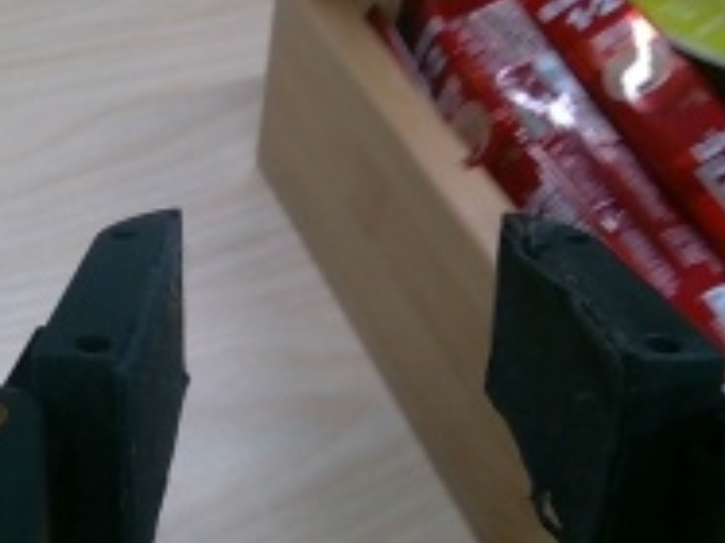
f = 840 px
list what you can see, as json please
["two dark gripper fingers", "wooden box", "shiny red packets", "yellow-green item", "pale wood-grain surface"]
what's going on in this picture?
two dark gripper fingers are over a pale wood-grain surface, next to a wooden box with shiny red packets in it.
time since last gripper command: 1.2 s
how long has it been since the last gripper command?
it's been 1.2 s since the last gripper command.
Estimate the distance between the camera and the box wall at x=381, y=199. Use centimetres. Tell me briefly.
Close to 20.8 cm.
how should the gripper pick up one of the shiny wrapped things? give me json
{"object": "shiny red packet", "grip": "gentle, across its narrow side", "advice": "lift it straight up to clear the side of the box and don't squeeze hard enough to tear the wrapper"}
